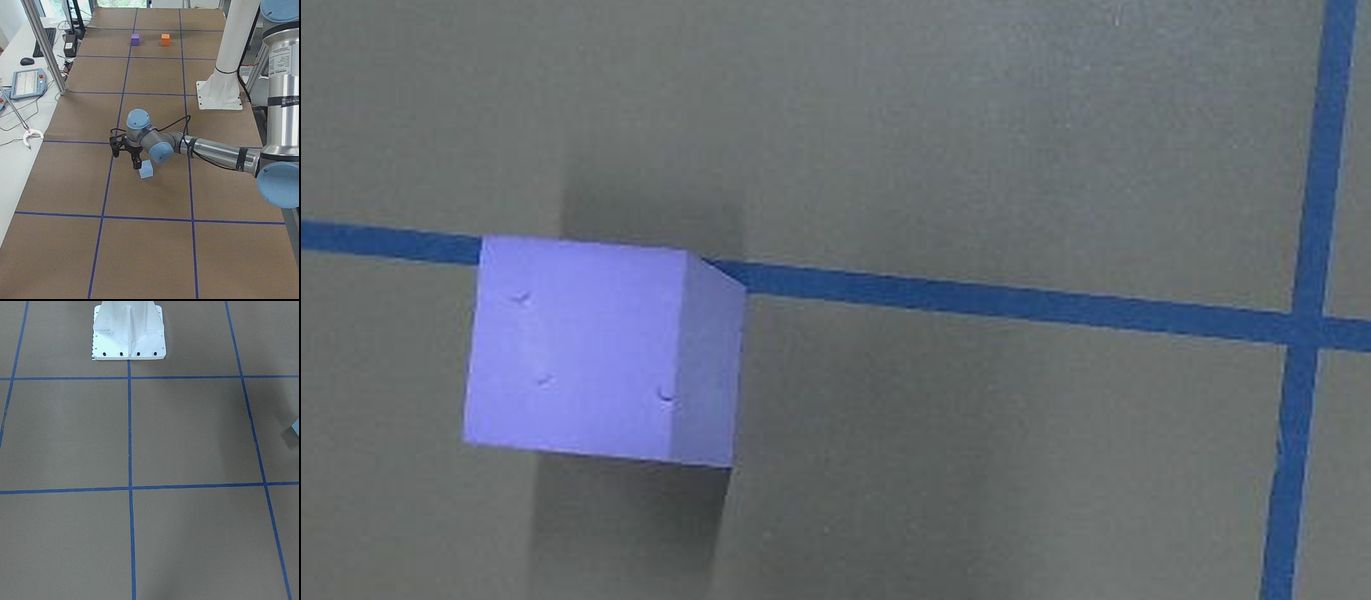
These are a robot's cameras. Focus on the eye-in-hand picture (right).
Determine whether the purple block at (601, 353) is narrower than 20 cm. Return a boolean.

True

